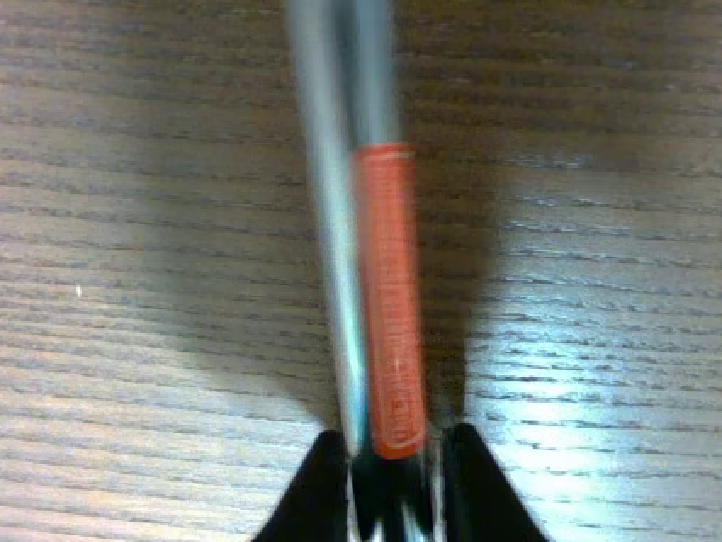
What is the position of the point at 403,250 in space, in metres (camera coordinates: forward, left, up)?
(0.085, -0.007, 0.003)

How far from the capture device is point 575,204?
8.1 centimetres

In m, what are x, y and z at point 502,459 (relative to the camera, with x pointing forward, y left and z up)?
(0.103, -0.027, -0.036)

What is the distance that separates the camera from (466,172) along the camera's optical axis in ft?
0.26

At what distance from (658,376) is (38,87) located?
10.8cm

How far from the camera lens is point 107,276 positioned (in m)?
0.10

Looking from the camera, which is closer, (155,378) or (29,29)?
(29,29)

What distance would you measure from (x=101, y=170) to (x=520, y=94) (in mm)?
63

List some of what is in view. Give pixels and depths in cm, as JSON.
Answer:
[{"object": "orange sleeve", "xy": [389, 293], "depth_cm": 8.6}]

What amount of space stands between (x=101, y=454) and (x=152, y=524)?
20mm

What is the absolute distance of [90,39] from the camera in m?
0.08

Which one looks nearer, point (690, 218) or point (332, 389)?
point (690, 218)

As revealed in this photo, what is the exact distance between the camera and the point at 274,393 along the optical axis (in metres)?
0.10

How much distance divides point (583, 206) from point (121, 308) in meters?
0.08

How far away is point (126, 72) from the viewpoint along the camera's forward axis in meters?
0.08

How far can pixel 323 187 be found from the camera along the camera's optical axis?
8.3 cm

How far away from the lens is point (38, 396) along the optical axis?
4.26 inches
